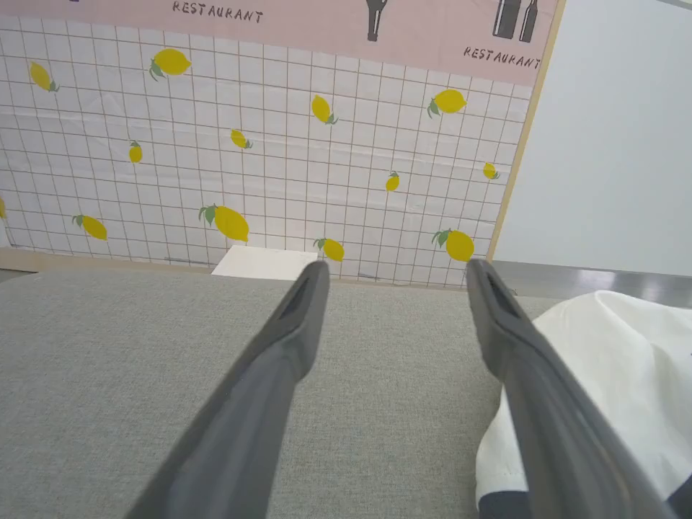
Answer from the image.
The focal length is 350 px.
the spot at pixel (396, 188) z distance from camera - 0.87 metres
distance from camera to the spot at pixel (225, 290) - 0.41 metres
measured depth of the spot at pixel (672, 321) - 0.24 metres
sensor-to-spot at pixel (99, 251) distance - 0.99 metres
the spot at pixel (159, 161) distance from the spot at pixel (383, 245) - 0.58 metres
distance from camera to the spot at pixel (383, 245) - 0.95 metres
